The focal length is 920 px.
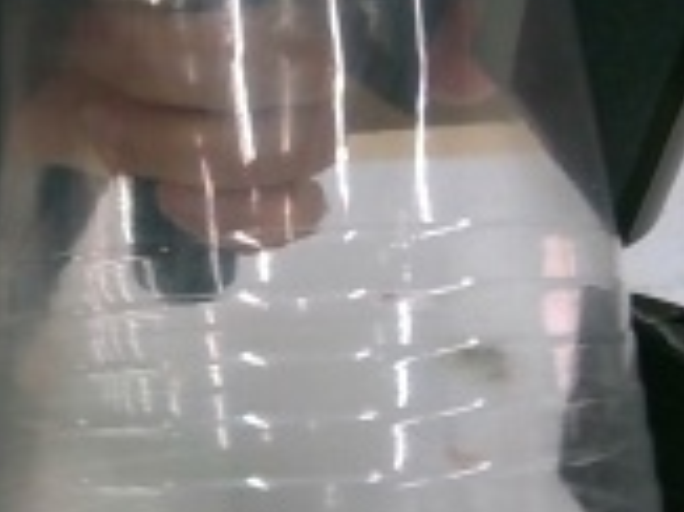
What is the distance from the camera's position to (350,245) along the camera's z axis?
0.234ft

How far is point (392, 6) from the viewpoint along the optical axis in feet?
0.244

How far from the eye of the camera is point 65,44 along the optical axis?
0.267ft

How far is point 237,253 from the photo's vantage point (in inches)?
2.72

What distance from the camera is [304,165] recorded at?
0.071 m

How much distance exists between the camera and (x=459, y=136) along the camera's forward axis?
7.5 cm

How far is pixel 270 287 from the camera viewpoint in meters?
0.069

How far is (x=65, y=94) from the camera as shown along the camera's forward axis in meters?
0.082

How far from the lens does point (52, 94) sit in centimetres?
8.1
